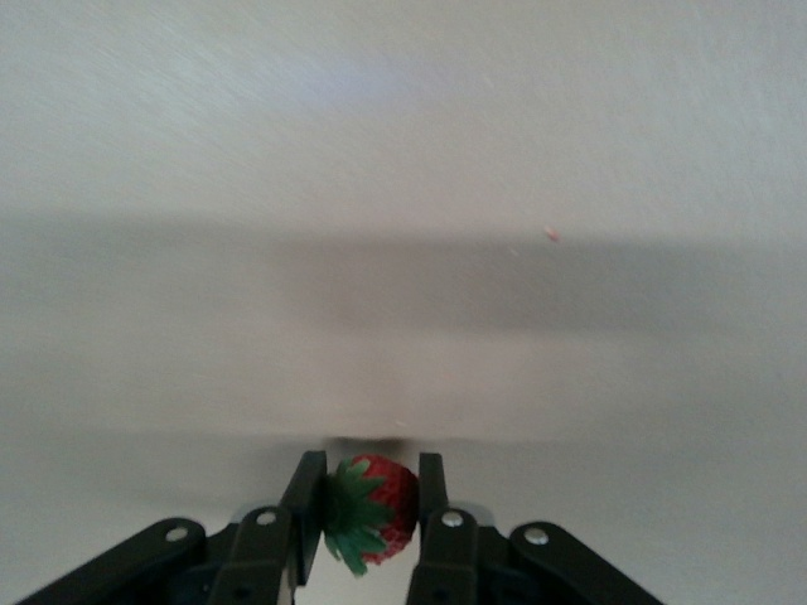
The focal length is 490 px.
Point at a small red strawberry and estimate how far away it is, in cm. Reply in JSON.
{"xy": [371, 522], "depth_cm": 14.3}
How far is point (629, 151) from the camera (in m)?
0.150
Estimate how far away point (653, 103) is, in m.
0.147
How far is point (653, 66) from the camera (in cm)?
14.4
